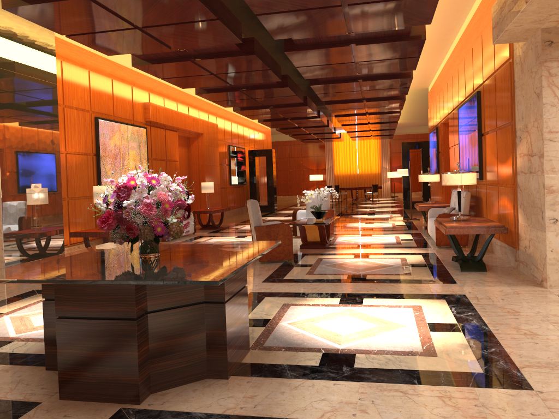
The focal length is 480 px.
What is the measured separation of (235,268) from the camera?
2837 mm

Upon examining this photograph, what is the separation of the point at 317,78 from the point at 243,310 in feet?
25.7

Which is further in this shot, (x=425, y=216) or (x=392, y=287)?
(x=425, y=216)

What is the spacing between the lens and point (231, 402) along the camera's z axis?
2.75m

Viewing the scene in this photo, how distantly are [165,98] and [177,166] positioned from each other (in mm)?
1803

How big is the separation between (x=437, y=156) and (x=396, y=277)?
8.50 m

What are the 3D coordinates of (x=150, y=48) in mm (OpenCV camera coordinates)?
(-1915, -2106, 7175)

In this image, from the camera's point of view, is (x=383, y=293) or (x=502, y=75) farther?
(x=502, y=75)

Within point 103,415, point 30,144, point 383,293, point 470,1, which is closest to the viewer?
point 103,415

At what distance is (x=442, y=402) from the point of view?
2653 millimetres

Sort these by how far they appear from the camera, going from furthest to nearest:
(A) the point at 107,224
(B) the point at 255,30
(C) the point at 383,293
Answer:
(B) the point at 255,30
(C) the point at 383,293
(A) the point at 107,224

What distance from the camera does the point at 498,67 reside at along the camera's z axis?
668 cm

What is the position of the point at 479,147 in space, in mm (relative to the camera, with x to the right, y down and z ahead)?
(3251, -694, 7883)

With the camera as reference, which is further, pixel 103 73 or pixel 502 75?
pixel 103 73

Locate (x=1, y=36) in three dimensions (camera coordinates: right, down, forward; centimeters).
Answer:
(-396, -219, 689)

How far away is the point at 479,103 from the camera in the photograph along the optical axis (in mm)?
7864

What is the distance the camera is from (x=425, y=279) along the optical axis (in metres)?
5.81

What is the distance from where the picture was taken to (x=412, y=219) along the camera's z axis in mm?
13454

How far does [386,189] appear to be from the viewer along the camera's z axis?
29.3 m

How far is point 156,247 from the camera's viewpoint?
11.2ft

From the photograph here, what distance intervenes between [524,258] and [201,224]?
8.72m

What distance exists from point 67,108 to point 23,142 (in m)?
1.34

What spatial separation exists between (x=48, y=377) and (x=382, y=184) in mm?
27301
